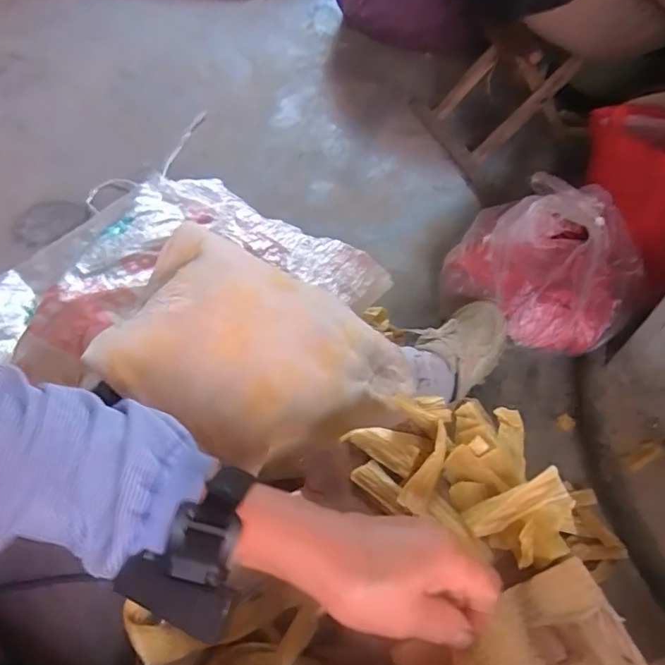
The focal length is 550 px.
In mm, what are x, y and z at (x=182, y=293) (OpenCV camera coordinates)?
(-112, -29, 419)

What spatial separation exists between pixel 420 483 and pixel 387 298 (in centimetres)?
52.0

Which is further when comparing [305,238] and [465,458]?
[305,238]

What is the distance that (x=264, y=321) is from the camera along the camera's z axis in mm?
426

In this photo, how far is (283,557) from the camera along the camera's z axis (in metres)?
0.30

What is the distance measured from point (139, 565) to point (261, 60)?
132.8cm

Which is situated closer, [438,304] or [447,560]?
[447,560]

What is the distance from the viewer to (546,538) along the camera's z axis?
0.38 metres

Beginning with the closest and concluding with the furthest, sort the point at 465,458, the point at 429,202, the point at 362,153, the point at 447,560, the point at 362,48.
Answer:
the point at 447,560
the point at 465,458
the point at 429,202
the point at 362,153
the point at 362,48

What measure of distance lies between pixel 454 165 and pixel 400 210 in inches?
7.79

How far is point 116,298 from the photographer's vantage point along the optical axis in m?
0.71

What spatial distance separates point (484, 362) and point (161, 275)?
1.550 feet

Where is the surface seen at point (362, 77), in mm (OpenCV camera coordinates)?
(81, -669, 1472)

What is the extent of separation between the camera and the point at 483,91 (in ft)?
4.14

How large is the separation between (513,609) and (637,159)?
2.412 feet

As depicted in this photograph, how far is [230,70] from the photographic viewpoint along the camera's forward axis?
4.519ft

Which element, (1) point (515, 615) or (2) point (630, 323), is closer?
(1) point (515, 615)

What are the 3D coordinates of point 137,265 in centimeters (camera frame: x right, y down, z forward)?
(-27.3, -9.3, 78.2)

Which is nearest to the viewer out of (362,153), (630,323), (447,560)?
(447,560)

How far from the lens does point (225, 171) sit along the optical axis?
1135 millimetres

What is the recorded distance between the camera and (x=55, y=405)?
31.4cm

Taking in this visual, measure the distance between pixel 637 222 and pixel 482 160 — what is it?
0.33 m

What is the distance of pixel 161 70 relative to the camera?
4.471 feet
